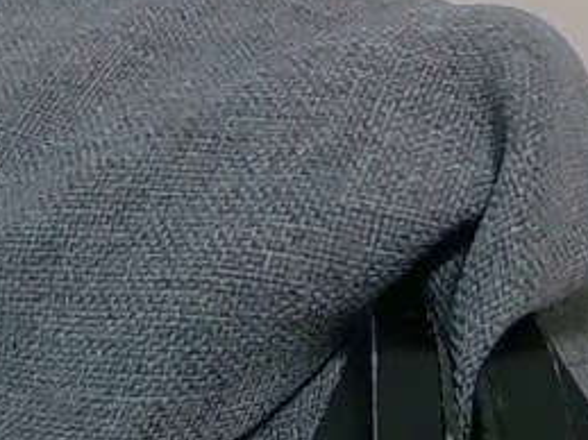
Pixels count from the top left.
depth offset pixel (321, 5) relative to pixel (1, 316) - 2.6 centimetres
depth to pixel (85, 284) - 9.8 centimetres
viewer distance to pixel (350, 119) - 9.8 centimetres
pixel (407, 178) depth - 9.4 centimetres
